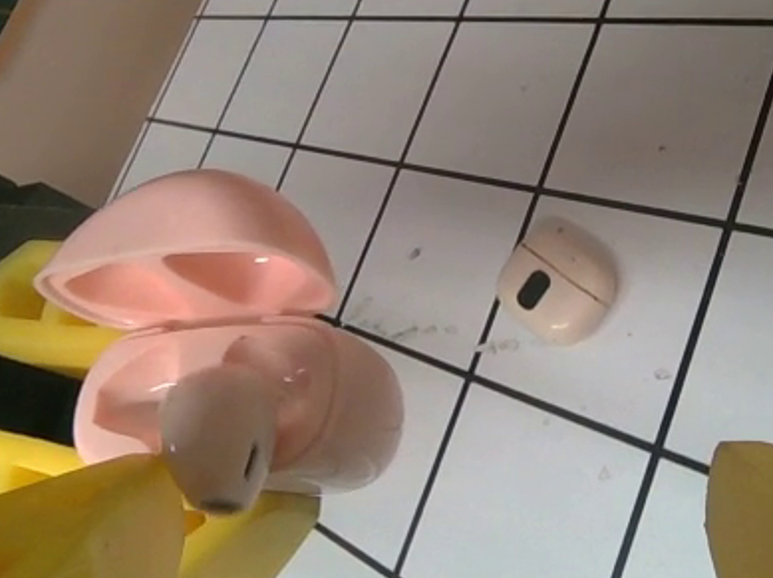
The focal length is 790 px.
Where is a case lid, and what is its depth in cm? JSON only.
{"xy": [205, 243], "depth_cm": 9.7}
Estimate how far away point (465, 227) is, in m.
0.42
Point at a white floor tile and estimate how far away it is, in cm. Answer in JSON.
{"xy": [517, 539], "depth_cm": 33.9}
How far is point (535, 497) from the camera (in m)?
0.34
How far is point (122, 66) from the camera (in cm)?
72.3
